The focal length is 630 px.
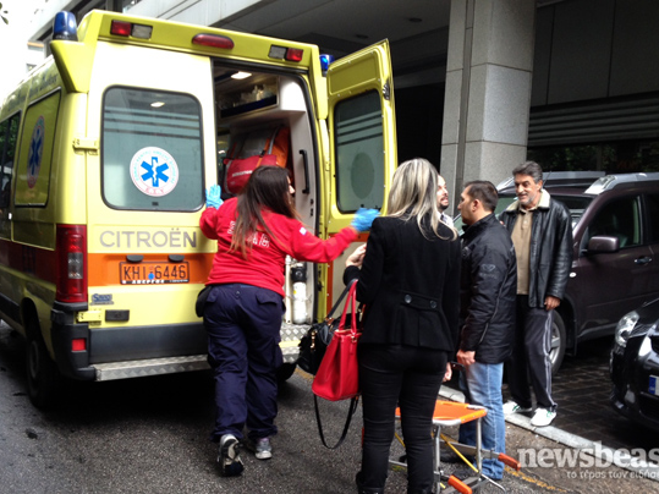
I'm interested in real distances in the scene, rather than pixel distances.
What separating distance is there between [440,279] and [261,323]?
136cm

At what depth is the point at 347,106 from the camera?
4984 millimetres

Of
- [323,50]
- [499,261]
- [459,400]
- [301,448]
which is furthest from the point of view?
[323,50]

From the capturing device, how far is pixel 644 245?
248 inches

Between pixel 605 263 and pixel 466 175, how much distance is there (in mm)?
2688

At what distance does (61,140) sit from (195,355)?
167 cm

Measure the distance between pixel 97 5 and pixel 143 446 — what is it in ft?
61.7

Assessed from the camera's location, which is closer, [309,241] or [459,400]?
[309,241]

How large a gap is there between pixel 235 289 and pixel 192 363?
82 cm

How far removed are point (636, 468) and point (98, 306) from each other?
3.58m

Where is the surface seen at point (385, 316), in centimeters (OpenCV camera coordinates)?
(26, 31, 286)

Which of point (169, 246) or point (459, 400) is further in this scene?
point (459, 400)

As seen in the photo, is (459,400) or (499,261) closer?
(499,261)

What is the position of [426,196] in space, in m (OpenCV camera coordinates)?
(0.45, -0.24, 2.94)

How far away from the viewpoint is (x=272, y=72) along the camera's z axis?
4852 mm

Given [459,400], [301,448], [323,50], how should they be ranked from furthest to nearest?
[323,50]
[459,400]
[301,448]

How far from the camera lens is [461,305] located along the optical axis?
3902 mm

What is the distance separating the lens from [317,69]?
498 centimetres

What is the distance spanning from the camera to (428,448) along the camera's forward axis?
9.75 ft

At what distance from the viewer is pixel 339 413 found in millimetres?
4875

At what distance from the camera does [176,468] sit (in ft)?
12.4

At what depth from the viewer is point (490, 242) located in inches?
140

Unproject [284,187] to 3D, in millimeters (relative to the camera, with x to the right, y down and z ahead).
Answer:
(-282, -370, 3920)
